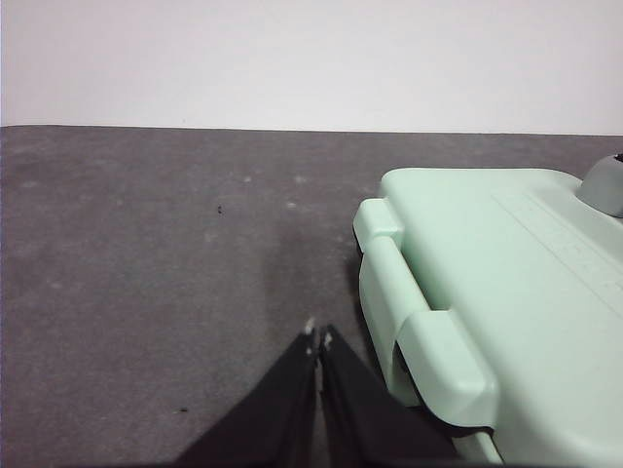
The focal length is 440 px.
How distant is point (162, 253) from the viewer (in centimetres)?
38.0

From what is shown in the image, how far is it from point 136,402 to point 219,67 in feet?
1.708

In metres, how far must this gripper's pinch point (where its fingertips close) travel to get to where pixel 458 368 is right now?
0.085

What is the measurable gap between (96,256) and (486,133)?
63.9cm

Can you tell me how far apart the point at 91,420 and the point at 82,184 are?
0.324m

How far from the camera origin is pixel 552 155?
0.666m

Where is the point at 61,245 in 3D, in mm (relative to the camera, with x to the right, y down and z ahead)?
(-221, 9, 383)

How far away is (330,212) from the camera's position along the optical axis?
46.9cm

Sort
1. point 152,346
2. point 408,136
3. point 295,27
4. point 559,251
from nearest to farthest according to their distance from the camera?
1. point 559,251
2. point 152,346
3. point 295,27
4. point 408,136

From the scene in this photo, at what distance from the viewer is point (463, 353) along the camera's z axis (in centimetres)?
18.8

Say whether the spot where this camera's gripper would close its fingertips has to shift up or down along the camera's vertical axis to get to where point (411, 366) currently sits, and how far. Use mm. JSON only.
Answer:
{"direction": "down", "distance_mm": 31}

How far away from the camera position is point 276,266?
1.233 feet

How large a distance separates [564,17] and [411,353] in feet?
2.276

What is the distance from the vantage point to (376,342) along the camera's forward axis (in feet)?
0.871

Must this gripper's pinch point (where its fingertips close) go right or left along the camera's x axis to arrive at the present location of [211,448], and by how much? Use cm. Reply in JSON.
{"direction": "left", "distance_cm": 1.8}

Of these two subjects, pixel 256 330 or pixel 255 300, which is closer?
pixel 256 330

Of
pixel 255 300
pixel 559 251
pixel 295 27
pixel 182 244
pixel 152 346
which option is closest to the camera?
pixel 559 251

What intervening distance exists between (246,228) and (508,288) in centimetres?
26.8

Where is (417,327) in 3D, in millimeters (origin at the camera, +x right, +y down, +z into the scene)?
(46, 43, 207)

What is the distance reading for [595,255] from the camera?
0.818ft

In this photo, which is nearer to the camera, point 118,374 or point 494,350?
point 494,350

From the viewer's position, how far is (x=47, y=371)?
0.267 m

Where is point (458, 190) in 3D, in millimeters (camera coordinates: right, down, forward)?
(100, -32, 318)

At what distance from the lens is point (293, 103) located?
0.688 m

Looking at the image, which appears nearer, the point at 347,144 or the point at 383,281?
the point at 383,281

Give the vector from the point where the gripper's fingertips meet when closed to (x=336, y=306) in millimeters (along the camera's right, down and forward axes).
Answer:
(12, 25, 213)

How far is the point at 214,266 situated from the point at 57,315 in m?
0.116
